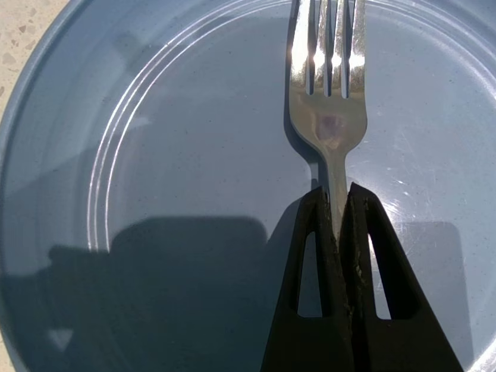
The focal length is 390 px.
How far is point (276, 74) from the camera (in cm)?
13.3
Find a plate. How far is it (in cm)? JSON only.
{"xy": [156, 168], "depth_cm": 12.9}
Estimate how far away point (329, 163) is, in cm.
12.5
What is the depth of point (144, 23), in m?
0.128
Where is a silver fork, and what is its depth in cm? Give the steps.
Location: (327, 114)
Edge pixels: (290, 119), (366, 118)
Span in pixels = √((366 - 290)² + (119 - 118)²) = 76 px
Actual span ≈ 2.5 cm
Depth = focal length · actual span / span in pixels = 390 · 2.5 / 76 = 12.8 cm
